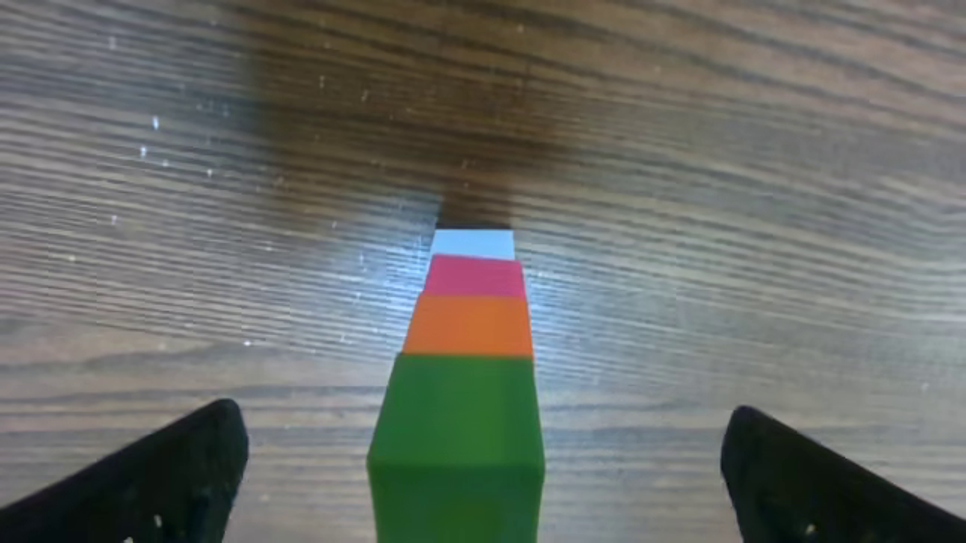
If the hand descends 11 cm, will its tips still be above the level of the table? No.
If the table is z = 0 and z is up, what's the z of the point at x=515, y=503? The point at x=515, y=503 is 10.3 cm above the table.
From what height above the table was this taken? The camera is 15.5 cm above the table.
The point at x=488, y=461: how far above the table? Relative to the table, the height of the point at x=488, y=461 is 10.2 cm.
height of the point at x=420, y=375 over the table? The point at x=420, y=375 is 8.3 cm above the table.
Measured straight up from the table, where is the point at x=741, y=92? Measured up from the table, the point at x=741, y=92 is at 0.0 cm.
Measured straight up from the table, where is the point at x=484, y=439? Measured up from the table, the point at x=484, y=439 is at 9.8 cm.
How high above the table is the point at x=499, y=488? Relative to the table, the height of the point at x=499, y=488 is 10.3 cm.
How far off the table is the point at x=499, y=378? Relative to the table, the height of the point at x=499, y=378 is 8.3 cm.
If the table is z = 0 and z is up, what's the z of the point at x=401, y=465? Relative to the table, the height of the point at x=401, y=465 is 10.3 cm.
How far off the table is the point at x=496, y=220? The point at x=496, y=220 is 0.0 cm above the table.
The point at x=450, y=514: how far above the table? Relative to the table, the height of the point at x=450, y=514 is 10.3 cm.
